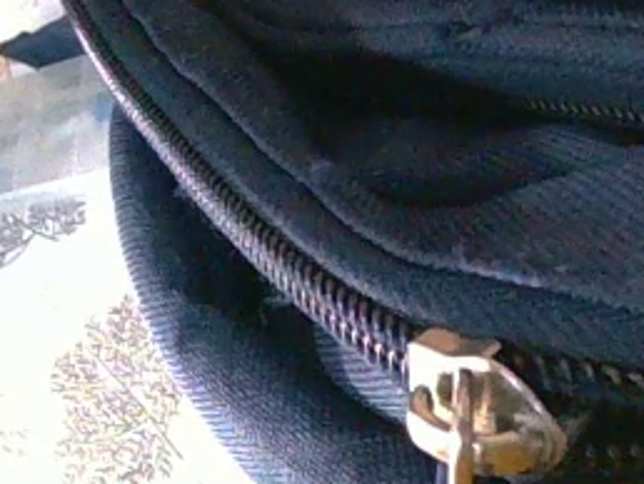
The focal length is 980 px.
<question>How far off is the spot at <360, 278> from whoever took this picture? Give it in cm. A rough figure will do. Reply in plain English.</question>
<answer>From the viewpoint of this photo, the spot at <360, 278> is 9 centimetres away.</answer>
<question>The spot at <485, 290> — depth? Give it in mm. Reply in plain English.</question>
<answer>Seen from the camera, the spot at <485, 290> lies at a depth of 84 millimetres.</answer>
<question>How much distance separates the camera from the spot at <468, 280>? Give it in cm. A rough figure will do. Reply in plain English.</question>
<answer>The depth of the spot at <468, 280> is 8 centimetres.</answer>
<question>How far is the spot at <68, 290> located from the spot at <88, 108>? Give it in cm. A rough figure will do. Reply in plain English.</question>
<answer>The distance separating the spot at <68, 290> and the spot at <88, 108> is roughly 6 centimetres.</answer>
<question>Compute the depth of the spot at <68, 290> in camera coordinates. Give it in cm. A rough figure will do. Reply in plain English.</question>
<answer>The depth of the spot at <68, 290> is 31 centimetres.</answer>
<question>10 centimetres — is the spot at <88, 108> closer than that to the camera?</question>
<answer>No.</answer>
